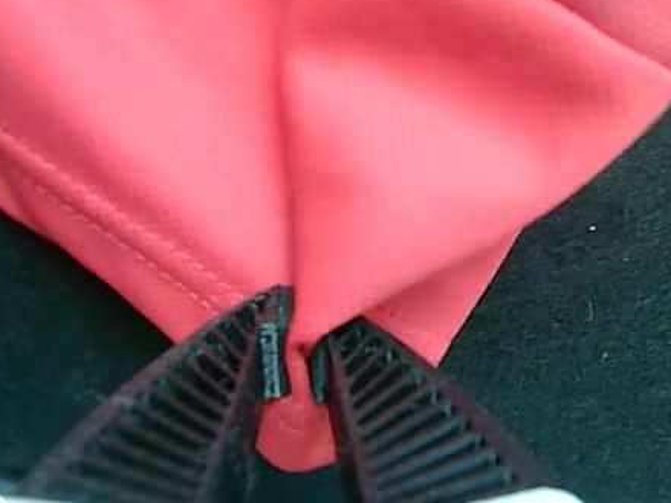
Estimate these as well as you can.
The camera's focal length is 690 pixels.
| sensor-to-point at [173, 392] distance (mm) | 104 |
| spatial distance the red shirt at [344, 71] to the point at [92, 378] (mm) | 95 |
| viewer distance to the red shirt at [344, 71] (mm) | 134 |
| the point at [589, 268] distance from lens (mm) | 174 |
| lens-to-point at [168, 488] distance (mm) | 87 |
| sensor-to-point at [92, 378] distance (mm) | 167 |
